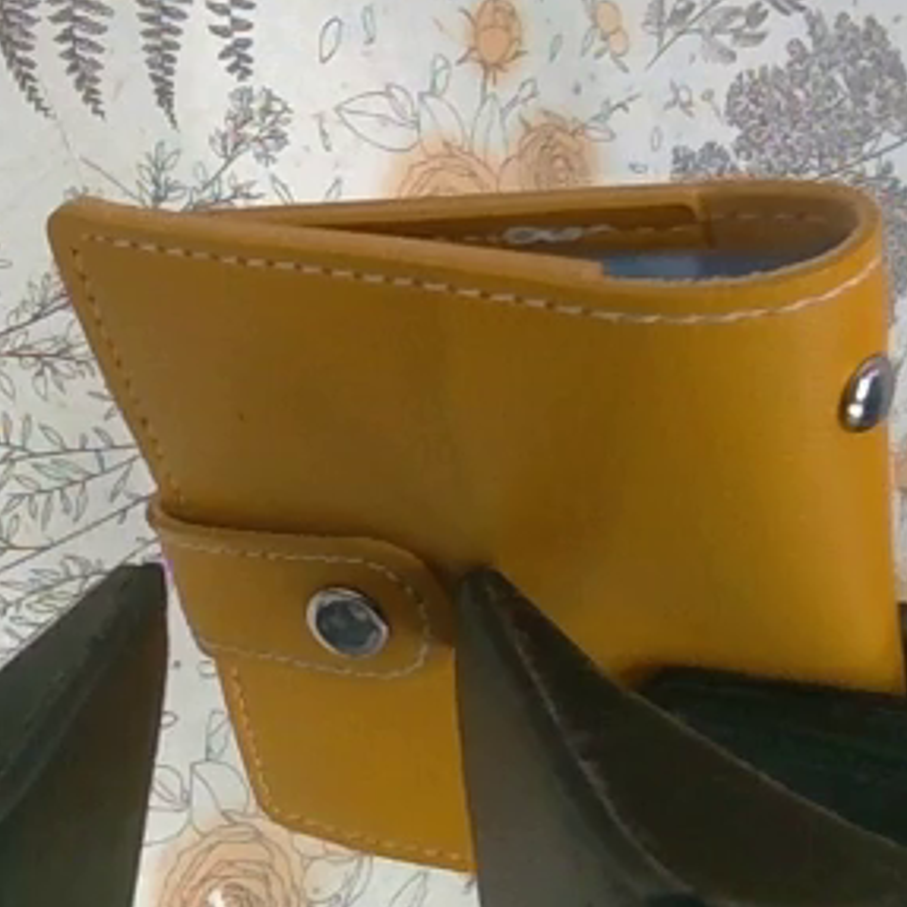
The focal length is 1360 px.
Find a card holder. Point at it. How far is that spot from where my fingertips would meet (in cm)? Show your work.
Where the fingertips would meet: at (312, 593), depth ≈ 14.9 cm
Card holder: at (545, 383), depth ≈ 11.9 cm
Forward = object depth − fingertip depth = 11.9 − 14.9 = -3.0 cm
Right of the fingertips ≈ 2.1 cm
Down from the fingertips ≈ -2.2 cm
Straight-line distance = √(forward² + right² + down²) = √((-3.0)² + 2.1² + (-2.2)²) = 4.3 cm
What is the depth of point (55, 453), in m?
0.28
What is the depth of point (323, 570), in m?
0.15
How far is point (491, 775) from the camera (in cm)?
12.5
